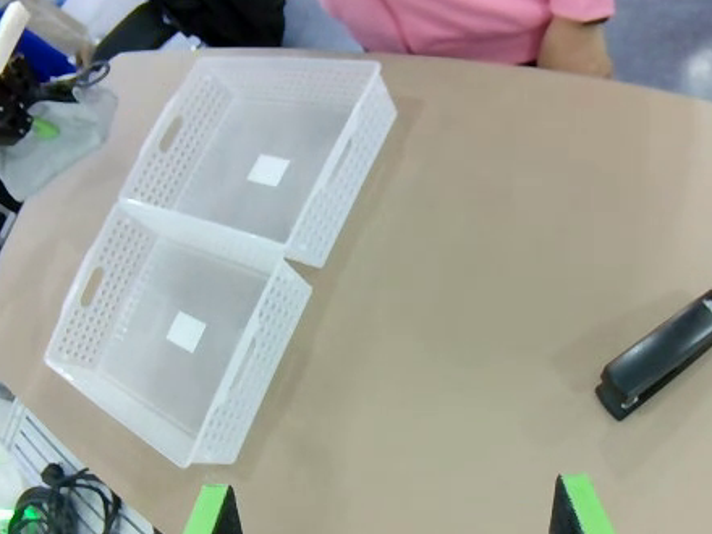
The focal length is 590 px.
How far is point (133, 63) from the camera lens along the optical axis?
0.97 m

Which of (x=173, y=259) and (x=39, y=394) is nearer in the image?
(x=173, y=259)

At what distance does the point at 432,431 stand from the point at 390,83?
1.282ft

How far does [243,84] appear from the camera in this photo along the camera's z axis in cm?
72.5

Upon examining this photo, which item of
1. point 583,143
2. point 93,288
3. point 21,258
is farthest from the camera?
point 21,258

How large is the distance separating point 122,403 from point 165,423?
0.175 ft

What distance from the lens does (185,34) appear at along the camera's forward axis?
6.729 feet

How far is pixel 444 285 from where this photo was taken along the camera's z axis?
0.52 meters

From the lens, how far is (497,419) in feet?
1.48

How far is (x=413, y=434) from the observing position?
479 mm

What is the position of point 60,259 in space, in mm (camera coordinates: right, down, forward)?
(-457, -20, 832)

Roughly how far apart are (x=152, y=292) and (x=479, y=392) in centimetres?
42.3

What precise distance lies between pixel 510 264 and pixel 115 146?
2.190ft

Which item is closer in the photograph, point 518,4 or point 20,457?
point 518,4

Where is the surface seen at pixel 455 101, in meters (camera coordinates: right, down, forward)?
(0.103, -0.177, 0.599)

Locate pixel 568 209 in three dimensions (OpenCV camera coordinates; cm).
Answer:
(18.7, -5.3, 49.5)

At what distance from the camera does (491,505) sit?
0.42 metres

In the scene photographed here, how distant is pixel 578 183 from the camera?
50.0 centimetres

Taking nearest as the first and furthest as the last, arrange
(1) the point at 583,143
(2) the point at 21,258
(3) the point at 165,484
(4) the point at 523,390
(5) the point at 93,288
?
(4) the point at 523,390 → (1) the point at 583,143 → (3) the point at 165,484 → (5) the point at 93,288 → (2) the point at 21,258

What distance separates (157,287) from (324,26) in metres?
1.85

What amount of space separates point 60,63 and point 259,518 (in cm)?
189.8

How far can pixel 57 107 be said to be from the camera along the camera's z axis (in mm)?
570

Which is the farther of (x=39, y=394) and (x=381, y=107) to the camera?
(x=39, y=394)
